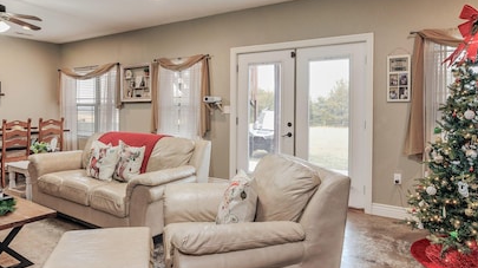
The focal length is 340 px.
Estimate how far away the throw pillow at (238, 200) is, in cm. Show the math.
Opposite edges: (242, 170), (229, 223)
Physical size: about 31.2 cm
Size in pixels = sqrt((242 - 229)^2 + (223 - 170)^2) = 55 px
Depth = focal length * physical size / size in pixels = 340 * 31.2 / 55 = 192.9 cm
